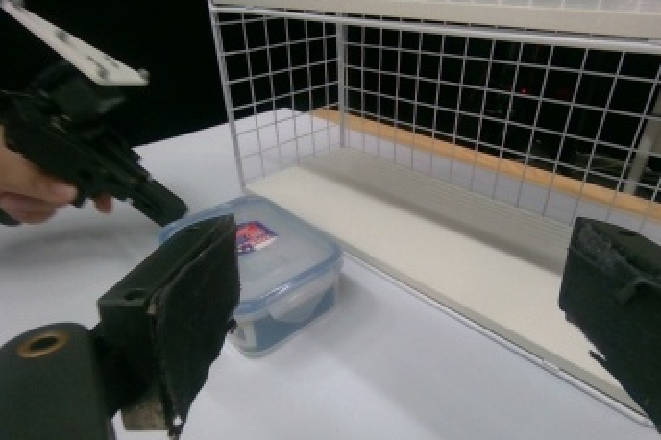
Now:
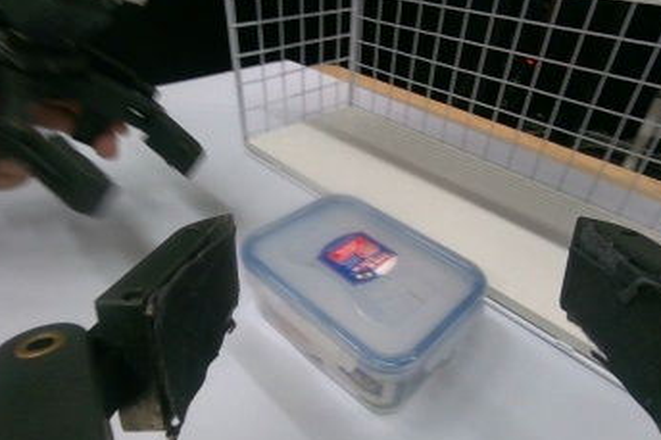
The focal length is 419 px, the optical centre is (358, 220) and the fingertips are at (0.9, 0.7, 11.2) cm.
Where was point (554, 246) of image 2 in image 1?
[540, 270]
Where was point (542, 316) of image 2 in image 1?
[527, 338]
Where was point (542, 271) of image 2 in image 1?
[527, 294]
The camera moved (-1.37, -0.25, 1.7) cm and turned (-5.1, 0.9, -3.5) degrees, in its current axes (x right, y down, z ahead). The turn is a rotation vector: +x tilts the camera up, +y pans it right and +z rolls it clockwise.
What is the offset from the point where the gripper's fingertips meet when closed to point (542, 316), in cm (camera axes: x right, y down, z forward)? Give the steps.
Match in image 1: (527, 338)
Lens distortion: small
Corrected for the turn = (527, 338) rotated by (5.1, -0.9, 3.5) degrees = (510, 308)
Shift in x = 510 − 542 = -32 px
Pixels from centre = 510 − 358 = 152 px
Depth = (focal length × move right − pixels from centre × move ahead) / shift = (419 × (-1.37) − 152 × 1.7) / (-32) = (-574.03 − 258.4) / (-32) = -832.43 / (-32) = 26.0 cm
Right of the camera = (x − centre x) × depth / focal length = (542 − 358) × 26.0 / 419 = 11.4 cm
Down from the camera = (y − centre y) × depth / focal length = (316 − 220) × 26.0 / 419 = 6.0 cm
Offset = (right, down, depth) − fingertips = (11.4, 6.0, 26.0) − (0.9, 0.7, 11.2) = (10.5, 5.3, 14.8) cm
Between the fingers? no
